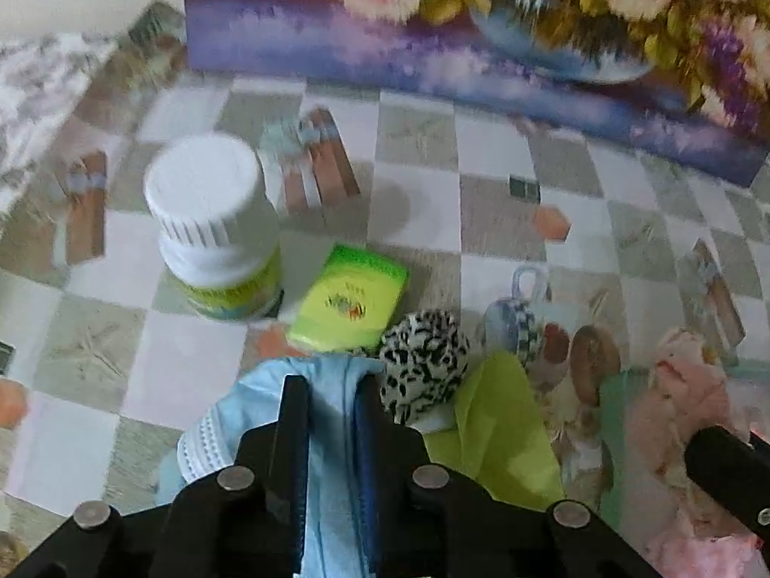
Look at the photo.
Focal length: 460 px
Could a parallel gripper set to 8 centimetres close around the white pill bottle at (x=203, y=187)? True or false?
true
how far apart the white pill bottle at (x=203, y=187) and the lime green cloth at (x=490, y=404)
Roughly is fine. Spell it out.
eighteen centimetres
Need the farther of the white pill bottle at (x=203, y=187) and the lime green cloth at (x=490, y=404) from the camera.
the lime green cloth
